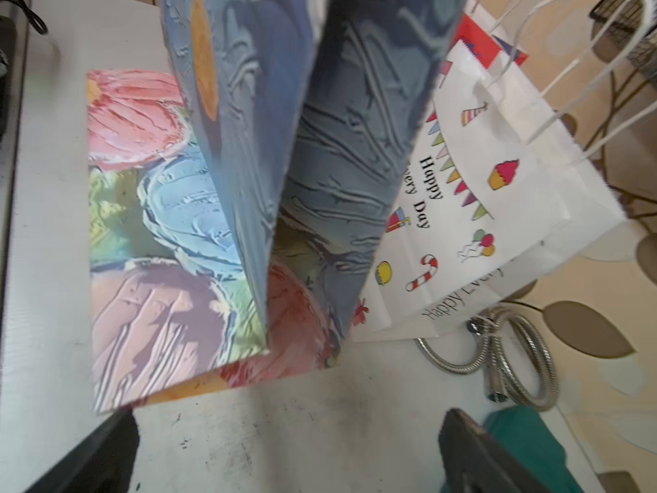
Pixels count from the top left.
Between the spot at (431,290) and the spot at (181,333), which is further from where the shot was taken? Answer: Of the pair the spot at (181,333) and the spot at (431,290), the one farther out is the spot at (431,290).
Please identify which of the spot at (560,124) and the spot at (357,460) is nearest the camera. Answer: Of the spot at (560,124) and the spot at (357,460), the shallower in depth is the spot at (560,124).
From the camera, how far is the spot at (630,116)? Answer: Measured from the camera, the spot at (630,116) is 48.9 cm away.
Which has the lower depth value, the spot at (125,425) or the spot at (510,138)? Answer: From the camera's viewpoint, the closer of the spot at (125,425) and the spot at (510,138) is the spot at (125,425).
